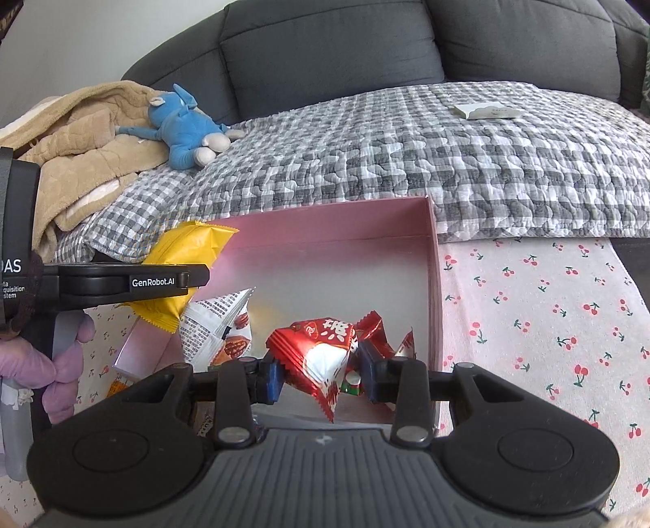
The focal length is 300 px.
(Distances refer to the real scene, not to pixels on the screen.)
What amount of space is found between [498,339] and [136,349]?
300 mm

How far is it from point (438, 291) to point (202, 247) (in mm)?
176

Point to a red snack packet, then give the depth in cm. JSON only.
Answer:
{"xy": [321, 349], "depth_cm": 12.3}

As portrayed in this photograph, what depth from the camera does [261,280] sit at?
29.9 cm

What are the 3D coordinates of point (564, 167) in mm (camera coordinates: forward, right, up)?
(227, 255, 115)

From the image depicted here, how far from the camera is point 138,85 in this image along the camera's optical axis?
0.691 metres

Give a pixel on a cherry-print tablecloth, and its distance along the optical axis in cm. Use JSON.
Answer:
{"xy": [548, 317], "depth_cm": 18.6}

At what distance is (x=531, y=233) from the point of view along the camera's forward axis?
23.5 centimetres

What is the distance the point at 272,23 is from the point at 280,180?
0.627 meters

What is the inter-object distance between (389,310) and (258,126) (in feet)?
1.973

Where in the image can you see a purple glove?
(61, 365)

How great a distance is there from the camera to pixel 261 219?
0.308m

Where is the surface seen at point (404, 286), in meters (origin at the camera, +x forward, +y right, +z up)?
(0.244, 0.068, -0.008)

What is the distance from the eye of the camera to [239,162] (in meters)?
0.442

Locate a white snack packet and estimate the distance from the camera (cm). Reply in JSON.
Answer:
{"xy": [219, 325], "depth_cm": 20.3}

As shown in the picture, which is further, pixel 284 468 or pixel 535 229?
pixel 535 229

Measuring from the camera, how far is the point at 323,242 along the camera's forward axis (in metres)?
0.312

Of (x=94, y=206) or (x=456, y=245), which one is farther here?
(x=94, y=206)

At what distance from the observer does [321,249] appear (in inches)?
12.01

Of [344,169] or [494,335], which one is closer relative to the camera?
[494,335]

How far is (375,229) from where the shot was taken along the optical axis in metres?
0.287
